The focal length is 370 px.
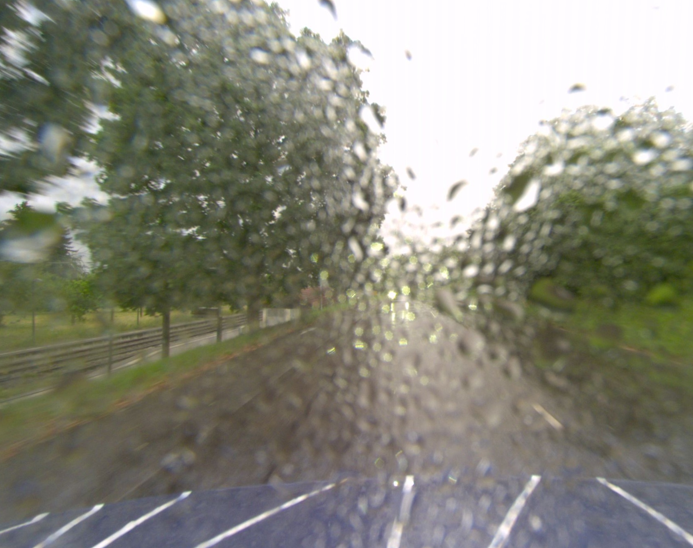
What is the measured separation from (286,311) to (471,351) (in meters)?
30.8

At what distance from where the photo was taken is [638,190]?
468 inches

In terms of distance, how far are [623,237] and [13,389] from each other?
24190 mm

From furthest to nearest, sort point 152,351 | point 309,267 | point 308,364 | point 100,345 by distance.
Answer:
point 100,345 > point 152,351 > point 309,267 > point 308,364

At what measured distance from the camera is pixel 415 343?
9658 millimetres

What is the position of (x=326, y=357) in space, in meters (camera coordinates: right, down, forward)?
(-0.36, 1.90, 8.61)

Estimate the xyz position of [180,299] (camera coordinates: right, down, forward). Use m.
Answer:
(-4.98, 0.82, 12.73)

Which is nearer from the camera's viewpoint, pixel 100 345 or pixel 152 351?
pixel 152 351

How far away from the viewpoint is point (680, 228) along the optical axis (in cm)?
841

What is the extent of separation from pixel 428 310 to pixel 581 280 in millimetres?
10264

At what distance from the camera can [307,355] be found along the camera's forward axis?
828 cm

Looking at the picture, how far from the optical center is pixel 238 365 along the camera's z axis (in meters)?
7.70

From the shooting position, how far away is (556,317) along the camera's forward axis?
1232cm

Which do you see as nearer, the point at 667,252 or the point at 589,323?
the point at 667,252

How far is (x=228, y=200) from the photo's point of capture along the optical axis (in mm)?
9869

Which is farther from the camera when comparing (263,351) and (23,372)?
(23,372)

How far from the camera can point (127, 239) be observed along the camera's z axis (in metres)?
11.5

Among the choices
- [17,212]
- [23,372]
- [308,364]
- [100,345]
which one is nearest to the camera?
[17,212]

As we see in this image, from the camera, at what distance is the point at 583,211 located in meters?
11.5

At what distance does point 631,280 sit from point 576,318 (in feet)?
7.03

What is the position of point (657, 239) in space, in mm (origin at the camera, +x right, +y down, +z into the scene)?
(8522, -968, 8910)

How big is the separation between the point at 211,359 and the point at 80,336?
105 feet

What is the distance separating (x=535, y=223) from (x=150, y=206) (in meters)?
14.4
